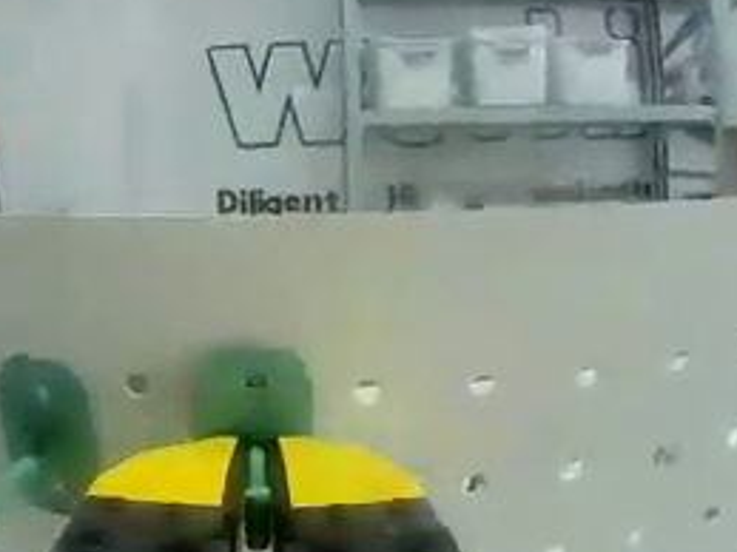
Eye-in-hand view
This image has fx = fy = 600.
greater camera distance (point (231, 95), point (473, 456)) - Point (231, 95).
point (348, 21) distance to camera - 1.899 meters.
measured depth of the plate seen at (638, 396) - 0.137 meters.
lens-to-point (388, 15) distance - 2.364 meters.
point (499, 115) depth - 1.951 meters.
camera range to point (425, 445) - 0.135 meters.
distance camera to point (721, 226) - 0.130 meters.
